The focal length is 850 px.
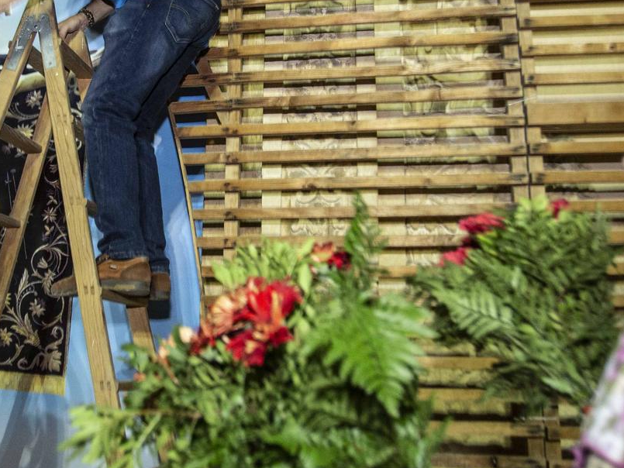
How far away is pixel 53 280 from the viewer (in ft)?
9.79

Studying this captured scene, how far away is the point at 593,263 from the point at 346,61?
1.37 meters

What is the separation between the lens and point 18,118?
3041 millimetres

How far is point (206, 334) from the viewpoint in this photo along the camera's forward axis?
1.40 metres

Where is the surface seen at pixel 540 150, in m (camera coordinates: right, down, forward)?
(0.69, -0.26, 2.68)

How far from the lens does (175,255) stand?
2948 mm

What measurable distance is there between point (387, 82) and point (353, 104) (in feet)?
0.79

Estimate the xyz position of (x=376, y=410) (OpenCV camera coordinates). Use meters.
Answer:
(0.09, 0.27, 1.33)

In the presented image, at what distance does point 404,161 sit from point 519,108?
0.40 meters

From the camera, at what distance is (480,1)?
2.86 metres

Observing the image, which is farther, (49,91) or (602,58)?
(602,58)

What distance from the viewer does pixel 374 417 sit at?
4.37 feet

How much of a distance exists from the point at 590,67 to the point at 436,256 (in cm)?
92

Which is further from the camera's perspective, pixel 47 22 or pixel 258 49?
pixel 258 49

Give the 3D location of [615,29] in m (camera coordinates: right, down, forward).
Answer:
(1.00, -0.69, 2.92)

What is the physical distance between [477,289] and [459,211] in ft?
3.48

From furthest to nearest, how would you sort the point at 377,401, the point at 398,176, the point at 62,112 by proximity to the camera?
the point at 398,176
the point at 62,112
the point at 377,401

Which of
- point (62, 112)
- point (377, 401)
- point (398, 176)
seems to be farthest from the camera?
point (398, 176)

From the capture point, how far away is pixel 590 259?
1716mm

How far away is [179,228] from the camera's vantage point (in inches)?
116

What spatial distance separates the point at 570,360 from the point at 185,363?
28.0 inches

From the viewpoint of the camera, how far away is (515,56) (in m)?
2.75

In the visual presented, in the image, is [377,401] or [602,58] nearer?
[377,401]
